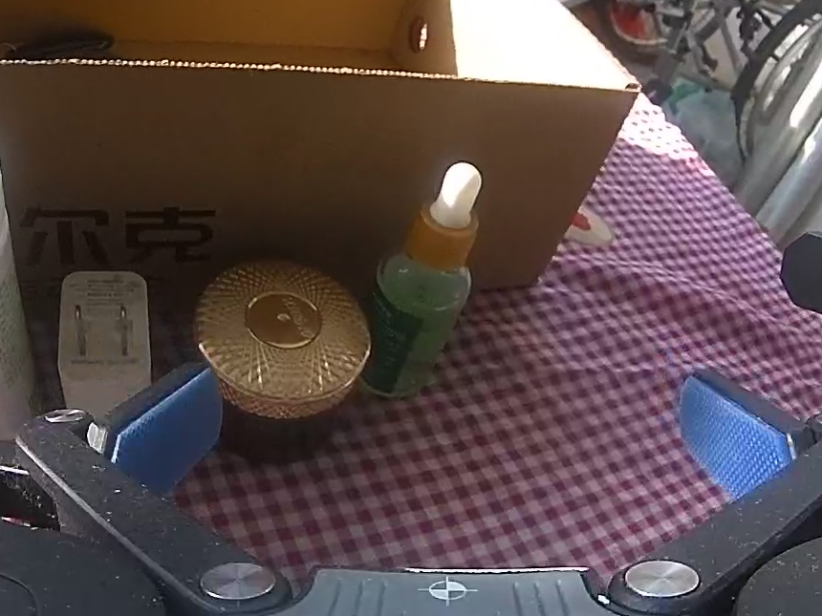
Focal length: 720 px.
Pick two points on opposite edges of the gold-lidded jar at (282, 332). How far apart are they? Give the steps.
True span ≈ 6.2 cm
Edge pixels: (266, 261), (310, 452)
Apparent span = √((310 - 266)² + (452 - 261)²) = 196 px
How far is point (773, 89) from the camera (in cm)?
125.0
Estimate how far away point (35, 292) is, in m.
0.212
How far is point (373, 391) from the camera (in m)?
0.248
